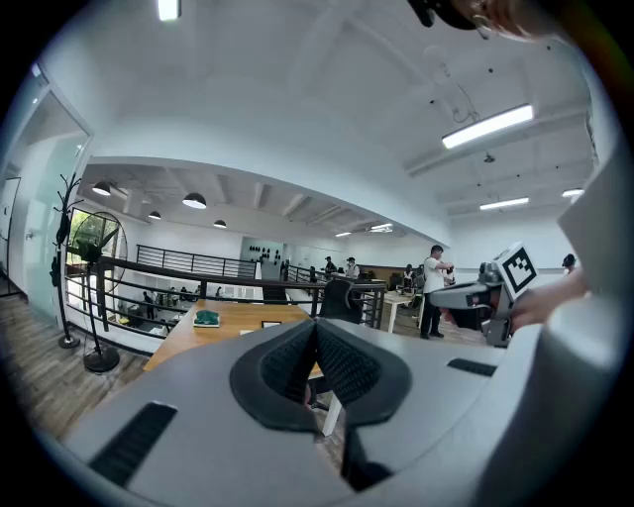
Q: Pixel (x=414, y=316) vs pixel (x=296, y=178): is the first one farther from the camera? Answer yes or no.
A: Yes
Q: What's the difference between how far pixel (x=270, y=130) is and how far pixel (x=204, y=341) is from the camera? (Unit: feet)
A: Approximately 3.3 ft
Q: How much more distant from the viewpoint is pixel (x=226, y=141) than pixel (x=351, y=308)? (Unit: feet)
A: Approximately 1.3 ft
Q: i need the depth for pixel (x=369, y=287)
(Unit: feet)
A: Approximately 6.9 ft
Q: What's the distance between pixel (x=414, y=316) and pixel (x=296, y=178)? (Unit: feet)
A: Approximately 14.3 ft
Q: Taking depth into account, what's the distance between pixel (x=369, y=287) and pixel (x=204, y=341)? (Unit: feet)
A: Approximately 6.7 ft
